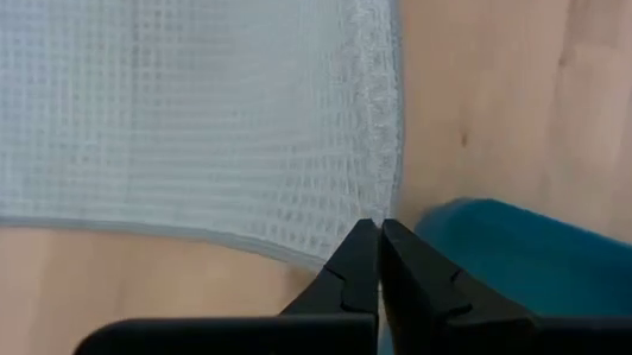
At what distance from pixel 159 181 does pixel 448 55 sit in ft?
0.614

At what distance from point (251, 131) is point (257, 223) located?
54 millimetres

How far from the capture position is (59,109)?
0.228 metres

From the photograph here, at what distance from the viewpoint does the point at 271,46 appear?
0.222 meters

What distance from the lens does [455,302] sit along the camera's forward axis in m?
0.061

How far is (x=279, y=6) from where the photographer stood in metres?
0.219

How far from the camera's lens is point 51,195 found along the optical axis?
230mm

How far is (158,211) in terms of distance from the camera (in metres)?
0.231

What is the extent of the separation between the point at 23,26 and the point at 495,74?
0.905 feet

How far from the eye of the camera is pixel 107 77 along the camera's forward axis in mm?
227

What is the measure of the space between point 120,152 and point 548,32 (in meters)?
0.266

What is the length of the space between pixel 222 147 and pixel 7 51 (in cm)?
13.1

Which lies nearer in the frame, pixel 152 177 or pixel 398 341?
pixel 398 341

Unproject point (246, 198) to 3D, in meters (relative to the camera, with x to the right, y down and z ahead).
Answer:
(-0.040, 0.012, 0.228)

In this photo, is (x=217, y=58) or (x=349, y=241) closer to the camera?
(x=349, y=241)

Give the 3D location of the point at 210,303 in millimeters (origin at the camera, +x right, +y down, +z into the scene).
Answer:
(-63, 75, 235)

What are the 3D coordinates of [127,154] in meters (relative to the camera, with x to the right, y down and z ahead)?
(-0.109, -0.013, 0.229)

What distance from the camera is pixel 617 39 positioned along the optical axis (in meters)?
0.224

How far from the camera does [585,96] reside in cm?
22.5

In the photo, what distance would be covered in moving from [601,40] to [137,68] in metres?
0.280
